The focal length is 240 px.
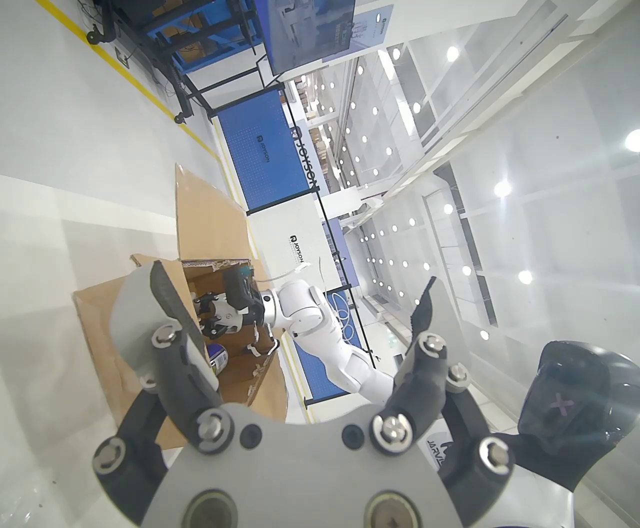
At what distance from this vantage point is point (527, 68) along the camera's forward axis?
2716 mm

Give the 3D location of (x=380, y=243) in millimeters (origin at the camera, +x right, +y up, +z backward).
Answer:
(2230, 748, -7192)

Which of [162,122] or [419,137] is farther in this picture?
[419,137]

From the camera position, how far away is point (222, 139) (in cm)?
327.9

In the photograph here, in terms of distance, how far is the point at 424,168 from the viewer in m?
5.132

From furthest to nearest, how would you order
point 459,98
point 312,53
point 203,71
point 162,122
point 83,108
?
point 459,98, point 203,71, point 312,53, point 162,122, point 83,108

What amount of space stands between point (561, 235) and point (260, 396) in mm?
4938

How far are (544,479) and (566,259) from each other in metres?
4.629

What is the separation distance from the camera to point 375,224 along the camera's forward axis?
23.450 feet

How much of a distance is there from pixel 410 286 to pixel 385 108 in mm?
4817

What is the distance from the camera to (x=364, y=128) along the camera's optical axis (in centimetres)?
640.1

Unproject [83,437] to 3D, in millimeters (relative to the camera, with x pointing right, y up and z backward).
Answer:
(-262, -199, -255)

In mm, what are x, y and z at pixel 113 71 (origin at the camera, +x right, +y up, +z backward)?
(-1285, 1316, -1462)

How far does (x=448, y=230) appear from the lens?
5.388 m

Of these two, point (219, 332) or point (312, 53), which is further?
point (312, 53)

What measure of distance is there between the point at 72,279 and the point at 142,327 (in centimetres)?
33.4

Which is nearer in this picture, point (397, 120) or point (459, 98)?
point (459, 98)

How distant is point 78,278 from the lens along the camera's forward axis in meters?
0.311

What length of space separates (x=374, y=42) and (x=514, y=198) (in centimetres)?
330.9

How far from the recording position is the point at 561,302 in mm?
3532

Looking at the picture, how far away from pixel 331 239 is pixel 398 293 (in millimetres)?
4857

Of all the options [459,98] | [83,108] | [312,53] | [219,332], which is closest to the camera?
[219,332]

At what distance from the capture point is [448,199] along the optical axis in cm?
516.9
